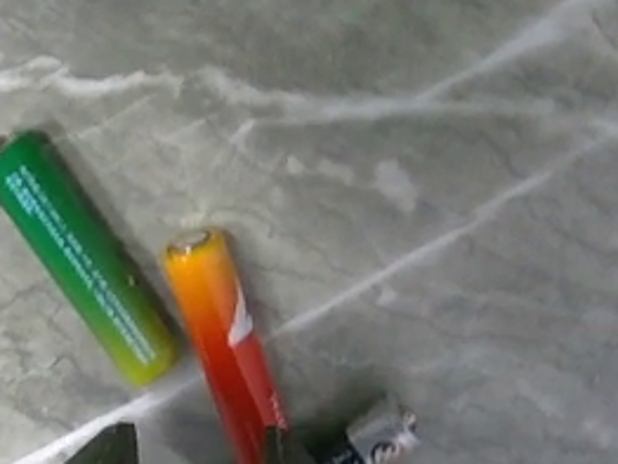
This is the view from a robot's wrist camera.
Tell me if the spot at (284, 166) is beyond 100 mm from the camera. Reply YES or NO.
YES.

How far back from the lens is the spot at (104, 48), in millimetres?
137 mm.

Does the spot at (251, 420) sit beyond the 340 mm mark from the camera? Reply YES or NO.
NO.

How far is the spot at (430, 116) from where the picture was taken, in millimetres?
144 mm.

